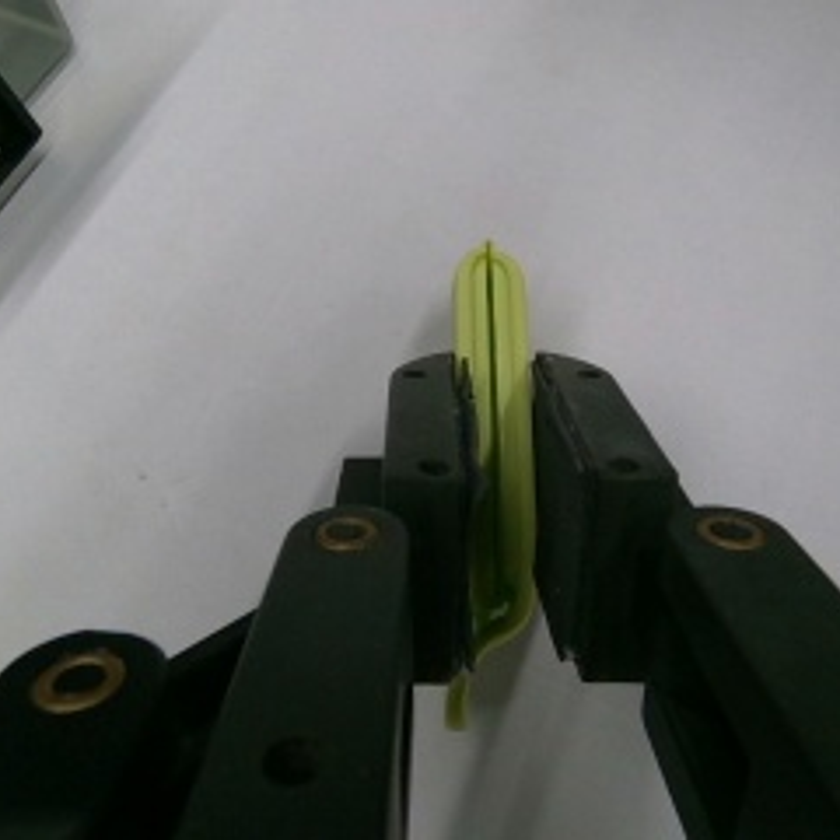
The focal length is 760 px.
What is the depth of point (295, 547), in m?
0.071
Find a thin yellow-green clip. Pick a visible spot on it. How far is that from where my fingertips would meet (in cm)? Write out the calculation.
Where the fingertips would meet: at (513, 463), depth ≈ 11.2 cm
Thin yellow-green clip: at (491, 348), depth ≈ 10.1 cm
Ahead = object depth - fingertip depth = 10.1 - 11.2 = -1.1 cm
Right of the fingertips ≈ -0.4 cm
Down from the fingertips ≈ -1.6 cm
Straight-line distance = √(ahead² + right² + down²) = √((-1.1)² + (-0.4)² + (-1.6)²) = 2.0 cm
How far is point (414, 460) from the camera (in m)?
0.080
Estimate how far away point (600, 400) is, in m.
0.089
